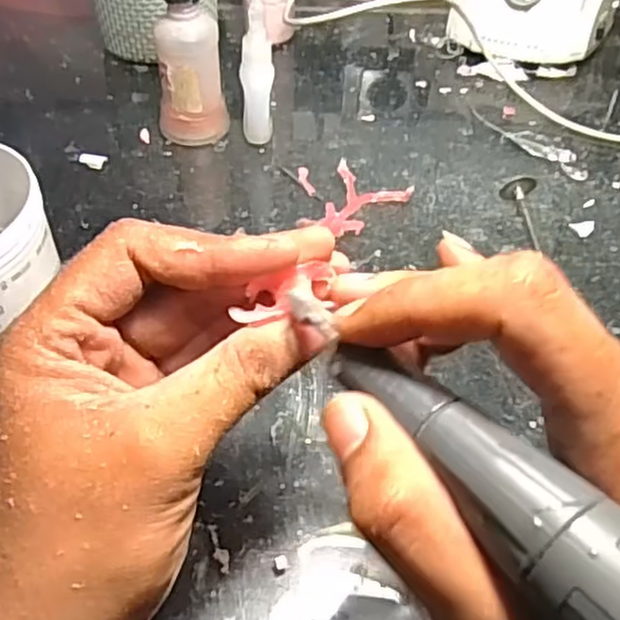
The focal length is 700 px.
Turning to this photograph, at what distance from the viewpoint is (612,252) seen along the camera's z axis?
38.1cm

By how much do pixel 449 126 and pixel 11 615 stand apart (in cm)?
37.8

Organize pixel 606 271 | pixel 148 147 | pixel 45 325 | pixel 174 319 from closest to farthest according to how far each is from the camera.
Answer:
pixel 45 325, pixel 174 319, pixel 606 271, pixel 148 147

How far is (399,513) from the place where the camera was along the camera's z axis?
15.1 centimetres

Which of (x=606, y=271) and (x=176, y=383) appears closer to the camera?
(x=176, y=383)

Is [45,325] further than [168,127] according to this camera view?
No

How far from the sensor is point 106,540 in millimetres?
174

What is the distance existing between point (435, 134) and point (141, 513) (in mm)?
338

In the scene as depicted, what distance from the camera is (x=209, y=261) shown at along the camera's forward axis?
199mm

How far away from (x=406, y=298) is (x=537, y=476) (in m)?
0.047

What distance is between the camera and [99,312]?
0.634ft

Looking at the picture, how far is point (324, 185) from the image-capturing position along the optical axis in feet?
1.351

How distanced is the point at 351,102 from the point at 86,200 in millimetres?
190

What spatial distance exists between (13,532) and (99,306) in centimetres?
6.2

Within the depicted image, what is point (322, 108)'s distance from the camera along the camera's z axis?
0.464 metres

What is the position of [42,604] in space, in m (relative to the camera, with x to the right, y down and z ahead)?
(-0.066, 0.072, 0.173)

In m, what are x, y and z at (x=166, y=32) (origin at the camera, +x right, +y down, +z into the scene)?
(-0.080, -0.155, 0.385)

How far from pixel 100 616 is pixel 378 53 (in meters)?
0.436

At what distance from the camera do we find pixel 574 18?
0.472 m

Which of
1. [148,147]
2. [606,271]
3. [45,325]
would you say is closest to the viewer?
[45,325]

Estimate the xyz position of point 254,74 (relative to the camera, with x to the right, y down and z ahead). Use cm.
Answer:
(-3.2, -13.8, 40.8)

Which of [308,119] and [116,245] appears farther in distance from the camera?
[308,119]

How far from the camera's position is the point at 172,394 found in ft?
0.625
